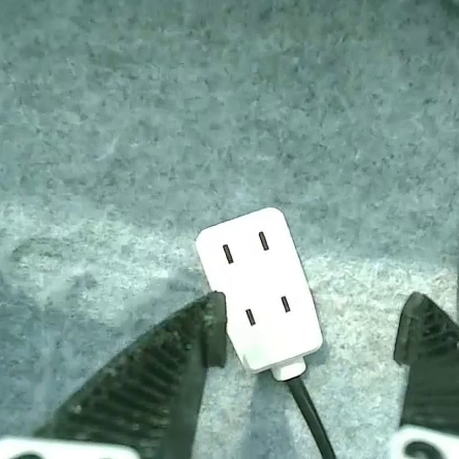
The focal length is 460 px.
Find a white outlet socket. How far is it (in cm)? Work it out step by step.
Location: (260, 279)
Edge pixels: (235, 217), (291, 377)
Span in the image = √((291 - 235)² + (377 - 217)²) = 170 px
Actual span ≈ 5.8 cm
Distance = focal length × actual span / span in the image = 460 × 5.8 / 170 = 15.7 cm
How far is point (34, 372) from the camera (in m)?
0.164
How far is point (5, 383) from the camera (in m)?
0.164
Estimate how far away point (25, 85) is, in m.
0.169
